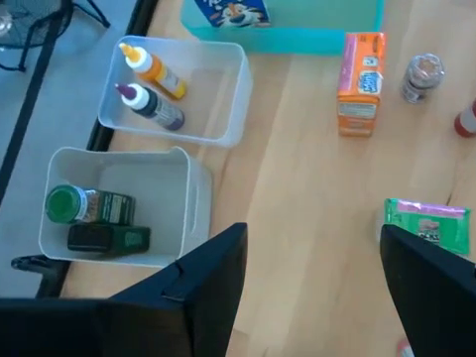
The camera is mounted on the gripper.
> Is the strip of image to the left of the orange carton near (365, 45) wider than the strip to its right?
yes
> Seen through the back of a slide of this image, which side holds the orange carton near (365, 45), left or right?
left
